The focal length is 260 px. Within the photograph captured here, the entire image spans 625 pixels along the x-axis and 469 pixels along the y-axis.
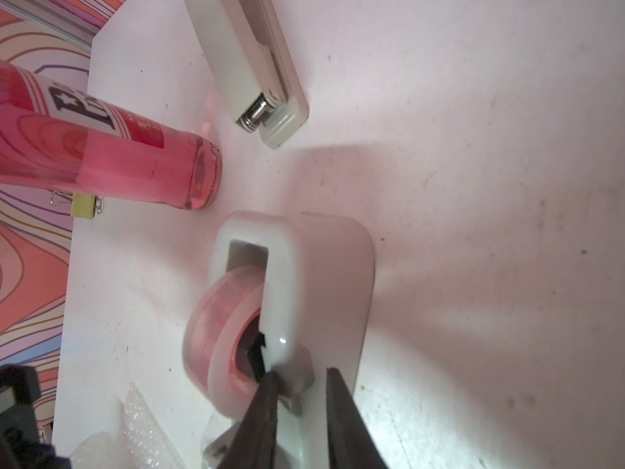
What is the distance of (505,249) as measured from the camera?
95mm

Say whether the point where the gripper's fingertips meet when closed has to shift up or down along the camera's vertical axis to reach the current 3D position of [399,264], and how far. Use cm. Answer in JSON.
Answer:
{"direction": "up", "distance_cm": 3.8}

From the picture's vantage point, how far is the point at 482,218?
10.0cm

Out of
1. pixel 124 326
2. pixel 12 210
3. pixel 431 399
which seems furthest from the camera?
pixel 12 210

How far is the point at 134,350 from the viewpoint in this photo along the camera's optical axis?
27.2 cm

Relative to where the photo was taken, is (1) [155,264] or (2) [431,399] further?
(1) [155,264]

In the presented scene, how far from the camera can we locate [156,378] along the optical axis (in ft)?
0.790

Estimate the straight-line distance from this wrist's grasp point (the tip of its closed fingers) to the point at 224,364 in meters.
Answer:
0.031

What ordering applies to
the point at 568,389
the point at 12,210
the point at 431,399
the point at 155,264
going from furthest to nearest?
the point at 12,210 > the point at 155,264 > the point at 431,399 > the point at 568,389

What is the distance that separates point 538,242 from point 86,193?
0.718 ft

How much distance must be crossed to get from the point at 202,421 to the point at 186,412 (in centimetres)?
2.2

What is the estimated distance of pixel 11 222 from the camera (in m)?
0.447

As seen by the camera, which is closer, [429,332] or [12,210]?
[429,332]

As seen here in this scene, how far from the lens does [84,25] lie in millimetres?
477

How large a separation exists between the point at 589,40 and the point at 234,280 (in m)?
0.145

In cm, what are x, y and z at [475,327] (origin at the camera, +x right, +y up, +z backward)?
(6.0, -3.2, -9.9)

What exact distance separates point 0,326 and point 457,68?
2.371ft

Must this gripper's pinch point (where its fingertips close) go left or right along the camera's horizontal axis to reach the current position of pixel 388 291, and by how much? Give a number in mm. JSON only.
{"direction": "right", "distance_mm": 36}

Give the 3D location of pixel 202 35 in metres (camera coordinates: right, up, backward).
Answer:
(-0.063, 0.105, -0.147)

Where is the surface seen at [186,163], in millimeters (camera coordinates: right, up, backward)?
(-85, 45, -176)

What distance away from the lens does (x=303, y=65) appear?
15.8cm

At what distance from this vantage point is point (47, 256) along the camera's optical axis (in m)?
0.486

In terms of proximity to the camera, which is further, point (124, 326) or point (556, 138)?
point (124, 326)

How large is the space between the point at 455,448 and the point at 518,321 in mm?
51

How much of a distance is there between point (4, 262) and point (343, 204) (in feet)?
2.093

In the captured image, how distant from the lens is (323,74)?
0.148 meters

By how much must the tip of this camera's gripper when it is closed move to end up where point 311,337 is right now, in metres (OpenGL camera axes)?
(0.001, 0.015, -0.003)
